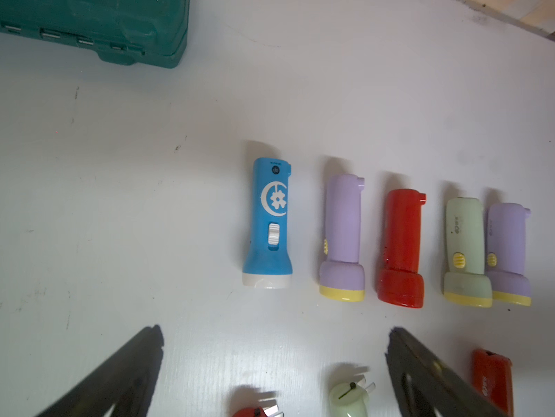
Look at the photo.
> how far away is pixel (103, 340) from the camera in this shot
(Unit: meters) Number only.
0.205
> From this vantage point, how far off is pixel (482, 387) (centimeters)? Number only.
28.9
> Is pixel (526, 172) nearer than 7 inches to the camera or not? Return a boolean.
false
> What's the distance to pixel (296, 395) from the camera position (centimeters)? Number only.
24.7
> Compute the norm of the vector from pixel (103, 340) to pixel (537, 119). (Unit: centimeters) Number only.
65.2
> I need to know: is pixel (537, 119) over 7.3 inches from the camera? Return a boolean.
true
